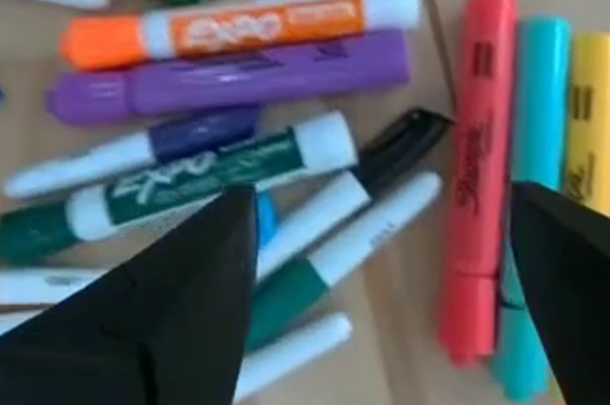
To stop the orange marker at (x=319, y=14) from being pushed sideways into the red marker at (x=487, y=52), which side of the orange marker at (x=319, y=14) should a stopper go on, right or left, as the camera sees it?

right

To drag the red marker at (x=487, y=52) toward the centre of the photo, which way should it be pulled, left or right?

left

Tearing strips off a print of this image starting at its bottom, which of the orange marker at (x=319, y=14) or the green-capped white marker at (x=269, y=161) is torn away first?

the green-capped white marker

